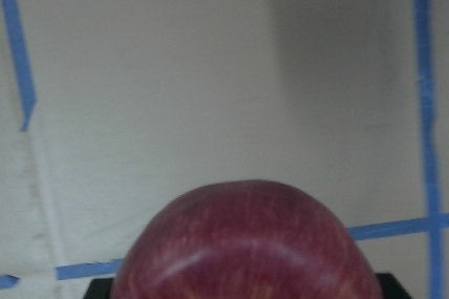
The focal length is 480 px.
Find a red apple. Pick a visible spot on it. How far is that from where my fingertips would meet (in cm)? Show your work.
Where the fingertips would meet: at (240, 296), depth ≈ 16.0 cm
Red apple: at (244, 277), depth ≈ 11.4 cm
Forward = object depth − fingertip depth = 11.4 − 16.0 = -4.6 cm
Right of the fingertips ≈ -0.2 cm
Down from the fingertips ≈ -2.2 cm
Straight-line distance = √(forward² + right² + down²) = √((-4.6)² + (-0.2)² + (-2.2)²) = 5.1 cm
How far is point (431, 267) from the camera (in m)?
0.316
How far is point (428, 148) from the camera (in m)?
0.301
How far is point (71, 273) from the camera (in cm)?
32.1
